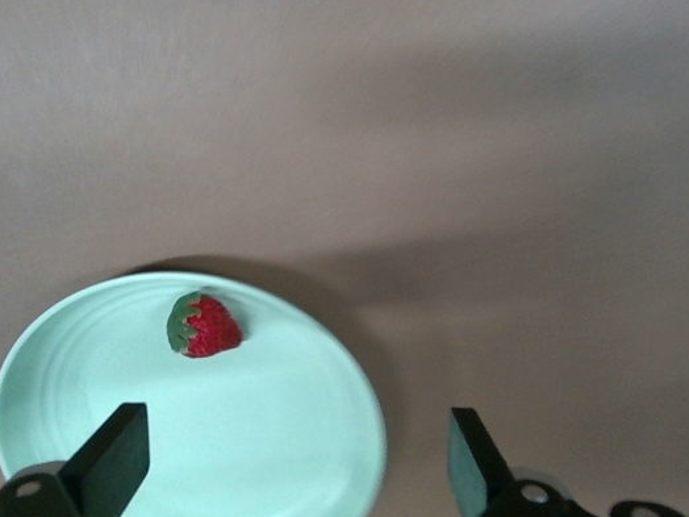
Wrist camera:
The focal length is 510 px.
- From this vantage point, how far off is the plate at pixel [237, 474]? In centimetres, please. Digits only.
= 29.2
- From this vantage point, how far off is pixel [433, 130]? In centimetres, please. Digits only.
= 23.4
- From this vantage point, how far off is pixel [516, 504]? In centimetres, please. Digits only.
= 10.4
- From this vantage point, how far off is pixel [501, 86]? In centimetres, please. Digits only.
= 22.8
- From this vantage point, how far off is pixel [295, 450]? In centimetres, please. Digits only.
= 28.6
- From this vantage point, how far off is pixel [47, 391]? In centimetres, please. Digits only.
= 26.6
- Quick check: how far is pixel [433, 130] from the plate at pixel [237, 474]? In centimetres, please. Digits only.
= 21.6
